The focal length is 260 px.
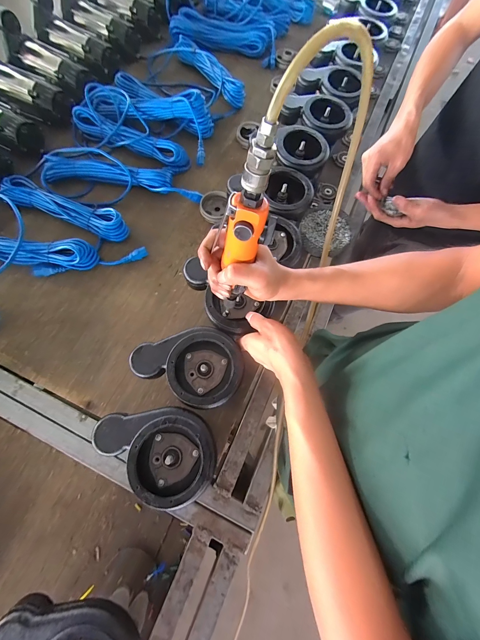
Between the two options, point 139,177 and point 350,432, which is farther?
point 139,177

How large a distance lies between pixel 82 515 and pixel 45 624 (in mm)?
192

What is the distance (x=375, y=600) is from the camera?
0.20 metres

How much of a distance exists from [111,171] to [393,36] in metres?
1.33

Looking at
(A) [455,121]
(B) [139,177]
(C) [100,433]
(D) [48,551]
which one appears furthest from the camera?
(B) [139,177]

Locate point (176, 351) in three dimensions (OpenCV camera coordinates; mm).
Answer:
(-97, 47, 389)

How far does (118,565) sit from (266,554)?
898 millimetres

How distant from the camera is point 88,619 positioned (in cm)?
29.5

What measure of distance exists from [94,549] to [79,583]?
0.06 meters

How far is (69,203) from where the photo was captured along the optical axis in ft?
2.14

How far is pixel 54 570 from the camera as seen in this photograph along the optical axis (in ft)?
1.48

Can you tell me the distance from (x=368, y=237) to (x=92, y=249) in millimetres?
825

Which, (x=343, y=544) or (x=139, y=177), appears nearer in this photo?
(x=343, y=544)

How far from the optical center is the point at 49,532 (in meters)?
0.46

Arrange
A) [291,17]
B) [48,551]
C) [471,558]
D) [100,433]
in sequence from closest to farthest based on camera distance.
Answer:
1. [471,558]
2. [100,433]
3. [48,551]
4. [291,17]

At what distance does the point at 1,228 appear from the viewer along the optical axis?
2.263 ft

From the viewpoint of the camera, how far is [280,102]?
17.6 centimetres

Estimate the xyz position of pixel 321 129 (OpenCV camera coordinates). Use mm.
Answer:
(183, -426, 570)

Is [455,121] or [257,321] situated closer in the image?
[257,321]

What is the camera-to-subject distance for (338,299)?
0.35 metres

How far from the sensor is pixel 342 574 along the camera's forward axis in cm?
20.5

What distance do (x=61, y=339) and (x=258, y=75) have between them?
111.6 centimetres

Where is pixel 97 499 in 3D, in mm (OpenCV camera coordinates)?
(-270, 340, 483)
